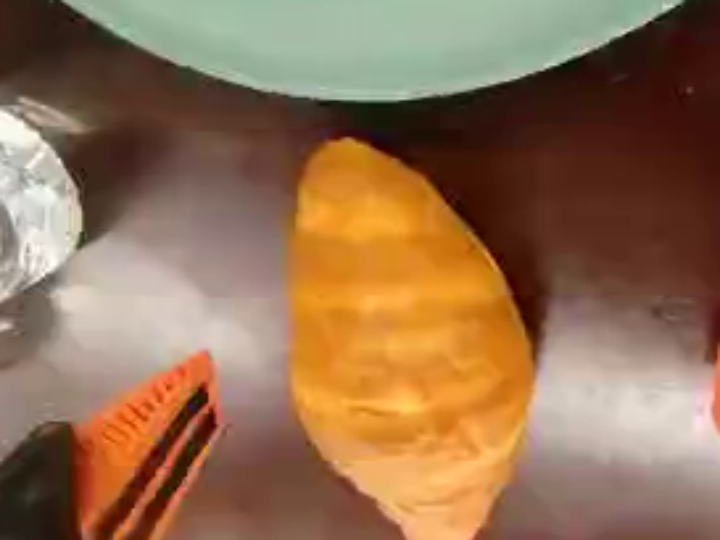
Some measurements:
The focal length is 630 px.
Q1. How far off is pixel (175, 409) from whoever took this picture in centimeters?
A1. 16.7 cm

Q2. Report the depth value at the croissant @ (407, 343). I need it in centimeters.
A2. 15.8 cm

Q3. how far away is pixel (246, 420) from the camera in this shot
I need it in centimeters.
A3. 25.3 cm

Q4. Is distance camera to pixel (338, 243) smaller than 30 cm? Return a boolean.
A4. True

